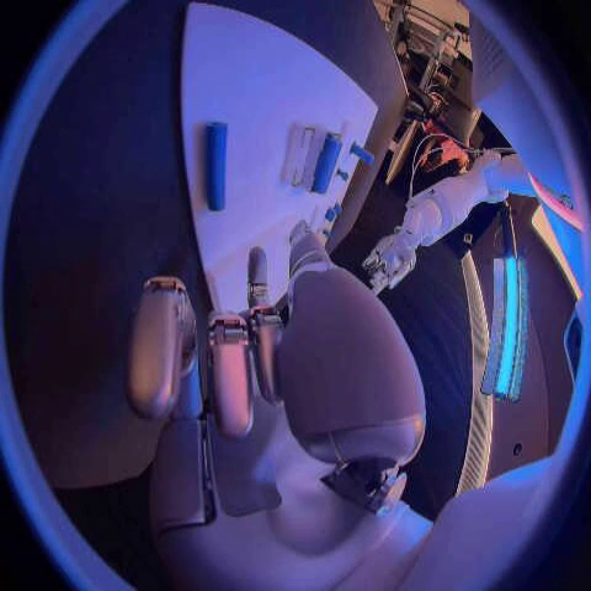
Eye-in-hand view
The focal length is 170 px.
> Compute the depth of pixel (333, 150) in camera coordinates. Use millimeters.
164 millimetres
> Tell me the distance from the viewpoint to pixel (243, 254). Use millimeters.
195 millimetres
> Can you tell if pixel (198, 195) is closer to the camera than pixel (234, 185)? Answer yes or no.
Yes
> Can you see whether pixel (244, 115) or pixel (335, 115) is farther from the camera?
Pixel (335, 115)
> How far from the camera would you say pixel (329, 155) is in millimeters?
169 millimetres
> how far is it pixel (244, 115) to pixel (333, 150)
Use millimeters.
113 millimetres
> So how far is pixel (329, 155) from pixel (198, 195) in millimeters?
150 millimetres
